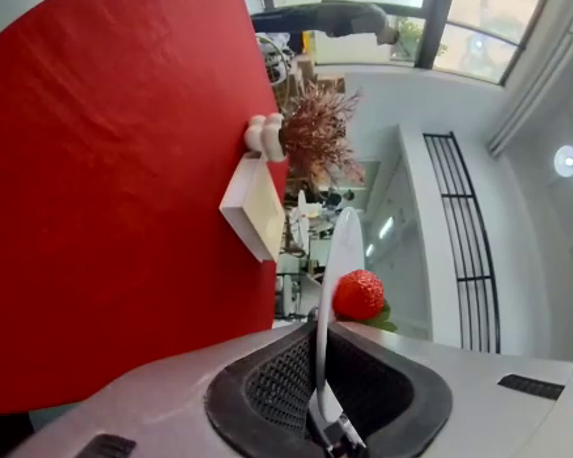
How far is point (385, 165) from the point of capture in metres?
4.37

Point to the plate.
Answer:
(339, 266)

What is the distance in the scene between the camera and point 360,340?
0.08 meters

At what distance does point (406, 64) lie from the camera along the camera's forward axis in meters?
2.44

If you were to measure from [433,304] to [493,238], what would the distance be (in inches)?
68.15

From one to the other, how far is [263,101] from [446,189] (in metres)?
3.87

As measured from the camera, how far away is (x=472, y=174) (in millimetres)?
2798

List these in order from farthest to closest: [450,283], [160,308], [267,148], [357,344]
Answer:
[450,283] > [267,148] > [160,308] > [357,344]

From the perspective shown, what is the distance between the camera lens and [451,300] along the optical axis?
219.1 cm

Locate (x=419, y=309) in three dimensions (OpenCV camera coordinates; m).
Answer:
(2.173, 1.379, 2.724)

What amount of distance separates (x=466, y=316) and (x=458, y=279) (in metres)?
0.60

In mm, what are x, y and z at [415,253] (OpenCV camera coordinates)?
(2282, 449, 3065)

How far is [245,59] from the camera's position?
0.37 m

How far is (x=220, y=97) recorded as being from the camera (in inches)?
12.32

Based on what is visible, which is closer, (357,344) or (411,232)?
(357,344)

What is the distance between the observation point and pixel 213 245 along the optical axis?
0.33 meters

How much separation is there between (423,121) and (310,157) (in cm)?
435.3

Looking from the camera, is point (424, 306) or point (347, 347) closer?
point (347, 347)
